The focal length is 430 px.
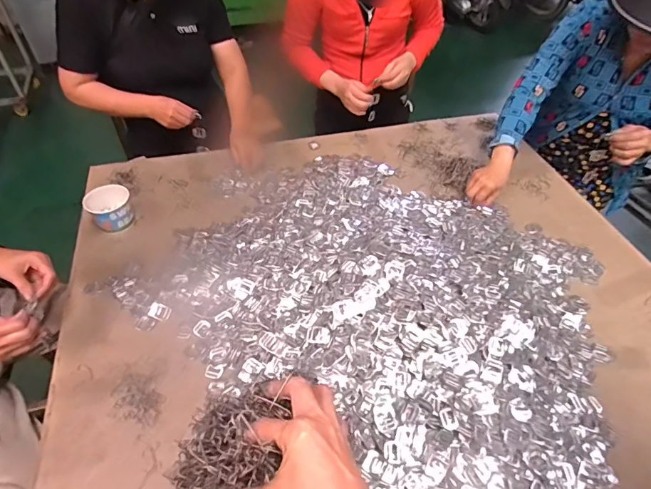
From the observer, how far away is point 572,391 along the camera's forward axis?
70.1 centimetres

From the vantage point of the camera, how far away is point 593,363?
2.484 ft

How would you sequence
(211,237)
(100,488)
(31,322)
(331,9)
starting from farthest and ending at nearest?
(331,9) > (211,237) > (31,322) > (100,488)

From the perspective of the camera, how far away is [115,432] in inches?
26.34

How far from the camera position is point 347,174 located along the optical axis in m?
1.095

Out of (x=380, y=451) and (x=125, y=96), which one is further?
(x=125, y=96)

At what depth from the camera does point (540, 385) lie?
693 millimetres

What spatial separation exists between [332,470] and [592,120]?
4.092 feet

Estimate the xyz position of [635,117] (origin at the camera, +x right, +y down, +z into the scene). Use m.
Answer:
(0.806, -0.330, 1.110)

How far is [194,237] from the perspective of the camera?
943 millimetres

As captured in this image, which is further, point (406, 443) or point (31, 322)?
point (31, 322)

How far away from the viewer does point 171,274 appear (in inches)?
34.70

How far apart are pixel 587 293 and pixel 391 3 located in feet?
2.913

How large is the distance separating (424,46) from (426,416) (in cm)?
111.8

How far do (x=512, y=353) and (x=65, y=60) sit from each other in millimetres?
1283

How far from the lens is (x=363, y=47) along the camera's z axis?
123.0 centimetres

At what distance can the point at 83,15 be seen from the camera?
1.106m

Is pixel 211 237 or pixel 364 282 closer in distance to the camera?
pixel 364 282

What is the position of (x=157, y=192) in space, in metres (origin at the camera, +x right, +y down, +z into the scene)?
(-0.432, -0.134, 1.094)

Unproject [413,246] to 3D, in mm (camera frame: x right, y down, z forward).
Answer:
(170, 3, 823)

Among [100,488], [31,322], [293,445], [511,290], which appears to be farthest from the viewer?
[511,290]

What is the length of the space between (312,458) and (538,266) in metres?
0.763

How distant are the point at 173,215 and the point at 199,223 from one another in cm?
8.1
